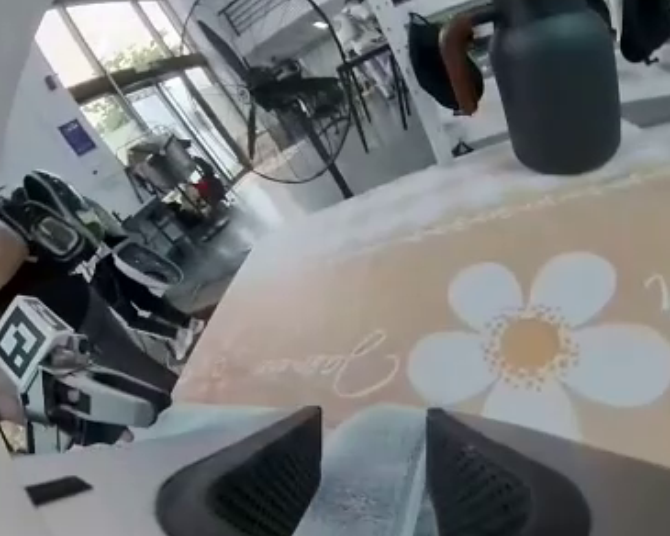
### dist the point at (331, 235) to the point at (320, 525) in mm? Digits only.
368

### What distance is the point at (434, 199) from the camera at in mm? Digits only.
355

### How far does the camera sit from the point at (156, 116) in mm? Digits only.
3753

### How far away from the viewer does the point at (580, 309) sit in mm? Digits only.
152

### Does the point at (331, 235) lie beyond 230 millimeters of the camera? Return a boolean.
True

